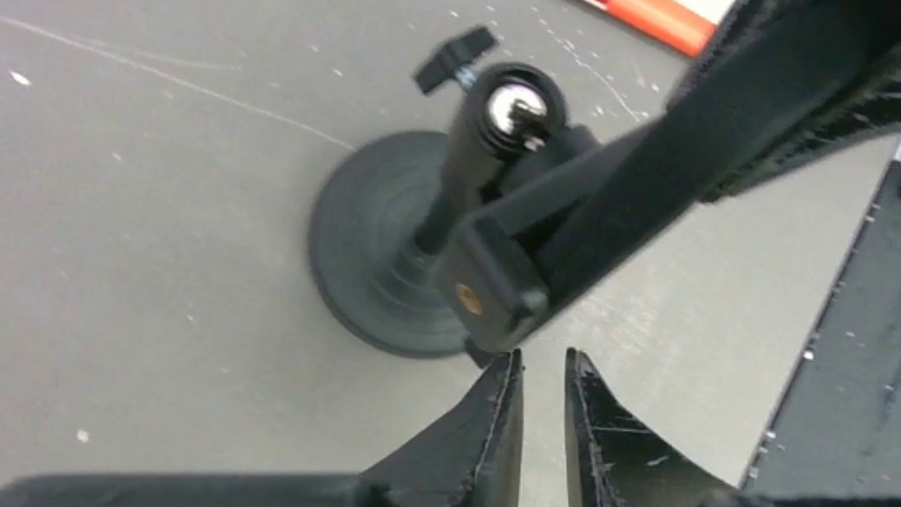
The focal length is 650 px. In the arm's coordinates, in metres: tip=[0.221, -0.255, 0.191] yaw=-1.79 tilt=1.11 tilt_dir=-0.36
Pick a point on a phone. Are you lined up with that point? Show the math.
Phone: pixel (659, 172)
Where the gripper would land if lowered vertically: (447, 401)
Offset right in the image ~ 0.000 m
Offset up in the image ~ 0.023 m
Image right, in the arm's axes = (cos(yaw), sin(yaw)) = (cos(-1.79), sin(-1.79)) = (-0.217, -0.976)
Image up, in the arm's axes = (-sin(yaw), cos(yaw)) = (0.976, -0.217)
Move = offset right * image right + offset up * image up = 0.000 * (-0.217, -0.976) + 0.023 * (0.976, -0.217) = (0.022, -0.005) m
New position = tip + move = (0.221, -0.255) + (0.022, -0.005) = (0.243, -0.260) m
Distance to move = sqrt(0.022**2 + (-0.005)**2) = 0.023 m
Lined up (within 0.02 m)? 0.023 >= 0.02, so no
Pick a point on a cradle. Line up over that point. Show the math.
Cradle: pixel (496, 285)
Where the gripper would land if lowered vertically: (447, 401)
Offset right in the image ~ -0.015 m (as if seen from straight overhead; perspective puts the point's pixel right of the landing spot)
Offset up in the image ~ 0.013 m
Image right, in the arm's axes = (cos(yaw), sin(yaw)) = (cos(-1.79), sin(-1.79)) = (-0.217, -0.976)
Image up, in the arm's axes = (-sin(yaw), cos(yaw)) = (0.976, -0.217)
Move = offset right * image right + offset up * image up = -0.015 * (-0.217, -0.976) + 0.013 * (0.976, -0.217) = (0.016, 0.012) m
New position = tip + move = (0.221, -0.255) + (0.016, 0.012) = (0.237, -0.243) m
Distance to move = sqrt(0.016**2 + 0.012**2) = 0.02000 m
Lined up before the move (within 0.02 m)? 0.02000 >= 0.02, so no
